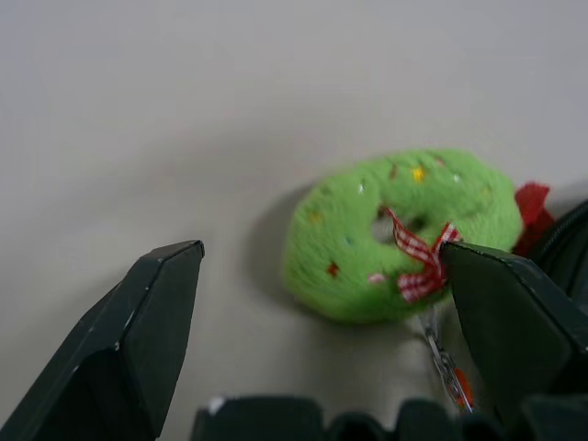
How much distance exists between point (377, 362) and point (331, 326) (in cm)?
1.7

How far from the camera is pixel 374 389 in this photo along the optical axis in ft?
0.345

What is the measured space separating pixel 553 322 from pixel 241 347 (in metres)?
0.078

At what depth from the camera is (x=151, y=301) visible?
0.219 feet

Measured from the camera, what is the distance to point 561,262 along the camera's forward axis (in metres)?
0.117

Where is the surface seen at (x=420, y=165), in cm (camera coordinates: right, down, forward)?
(4.2, -1.9, 12.1)

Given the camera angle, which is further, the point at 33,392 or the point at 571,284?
the point at 571,284

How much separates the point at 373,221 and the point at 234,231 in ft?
0.161

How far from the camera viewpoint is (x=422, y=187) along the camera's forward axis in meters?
0.117

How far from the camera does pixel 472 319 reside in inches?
3.33

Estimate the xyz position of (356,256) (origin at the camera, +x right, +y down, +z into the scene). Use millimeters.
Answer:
(18, 10, 106)

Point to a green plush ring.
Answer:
(394, 233)

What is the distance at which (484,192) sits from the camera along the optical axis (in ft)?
0.386

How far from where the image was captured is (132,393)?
0.201ft

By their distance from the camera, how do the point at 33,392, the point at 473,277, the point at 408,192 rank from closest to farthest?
1. the point at 33,392
2. the point at 473,277
3. the point at 408,192

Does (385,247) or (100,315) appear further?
(385,247)

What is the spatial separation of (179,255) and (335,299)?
0.046m

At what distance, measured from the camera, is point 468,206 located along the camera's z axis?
0.381 ft
